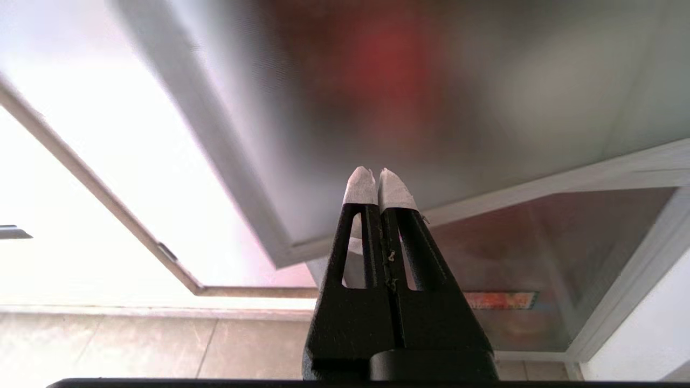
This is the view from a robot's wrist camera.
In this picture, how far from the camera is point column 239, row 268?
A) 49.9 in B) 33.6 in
A
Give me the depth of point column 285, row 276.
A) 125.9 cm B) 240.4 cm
A
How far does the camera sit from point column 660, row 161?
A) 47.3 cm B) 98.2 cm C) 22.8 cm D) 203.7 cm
A
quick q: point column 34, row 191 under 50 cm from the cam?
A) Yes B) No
B
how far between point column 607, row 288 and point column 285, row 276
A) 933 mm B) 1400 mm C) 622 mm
A
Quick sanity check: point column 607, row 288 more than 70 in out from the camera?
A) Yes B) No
B
